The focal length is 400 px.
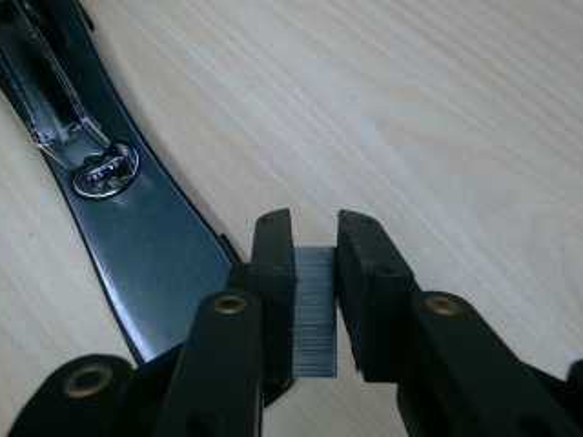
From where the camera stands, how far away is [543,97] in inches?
7.14

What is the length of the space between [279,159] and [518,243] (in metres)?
0.104

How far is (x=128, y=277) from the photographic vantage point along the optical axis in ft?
0.469

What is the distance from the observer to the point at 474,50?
0.189m

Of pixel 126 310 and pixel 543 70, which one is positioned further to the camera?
pixel 543 70

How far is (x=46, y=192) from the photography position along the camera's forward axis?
0.556 ft

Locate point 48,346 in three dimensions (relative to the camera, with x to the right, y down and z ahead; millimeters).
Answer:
(-95, 50, 151)

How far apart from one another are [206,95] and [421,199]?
0.107 metres

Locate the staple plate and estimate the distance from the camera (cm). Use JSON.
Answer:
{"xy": [106, 170], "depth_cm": 15.4}

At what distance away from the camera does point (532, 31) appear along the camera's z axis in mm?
192

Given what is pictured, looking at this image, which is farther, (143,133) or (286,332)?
(143,133)

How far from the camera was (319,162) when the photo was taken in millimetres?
172

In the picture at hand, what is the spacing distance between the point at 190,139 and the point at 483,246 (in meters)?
0.132

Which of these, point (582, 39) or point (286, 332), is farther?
point (582, 39)

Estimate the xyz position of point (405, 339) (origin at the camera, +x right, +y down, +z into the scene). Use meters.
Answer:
(0.021, 0.023, 0.075)

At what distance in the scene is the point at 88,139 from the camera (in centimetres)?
15.8

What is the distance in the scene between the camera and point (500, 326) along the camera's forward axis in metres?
0.152

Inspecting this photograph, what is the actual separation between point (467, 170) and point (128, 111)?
14.7 cm
